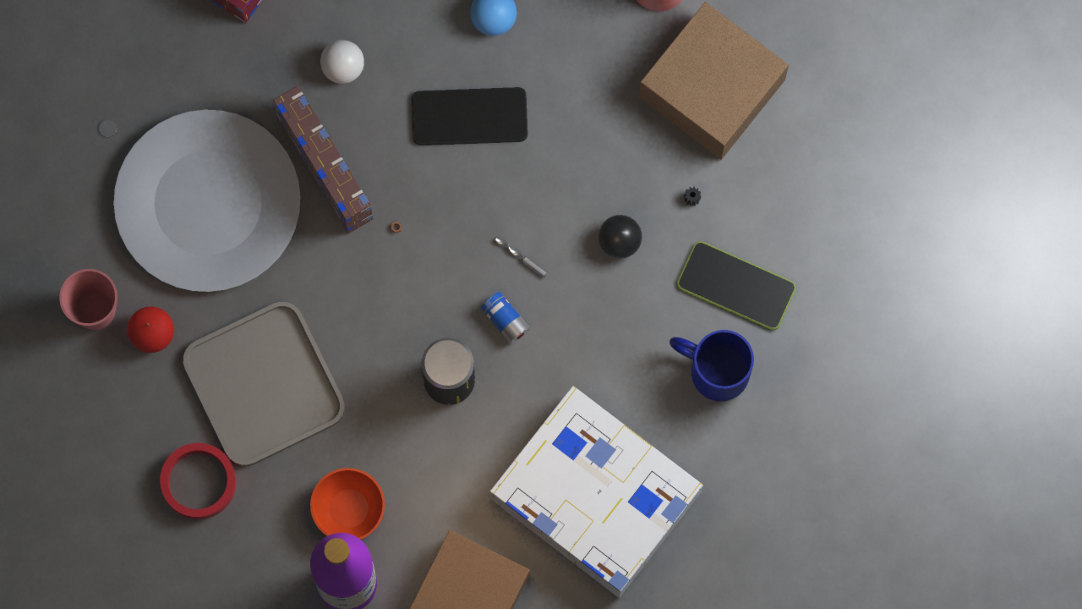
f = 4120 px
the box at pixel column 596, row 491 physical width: 0.21 metres
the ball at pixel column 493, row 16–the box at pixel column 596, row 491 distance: 0.64 metres
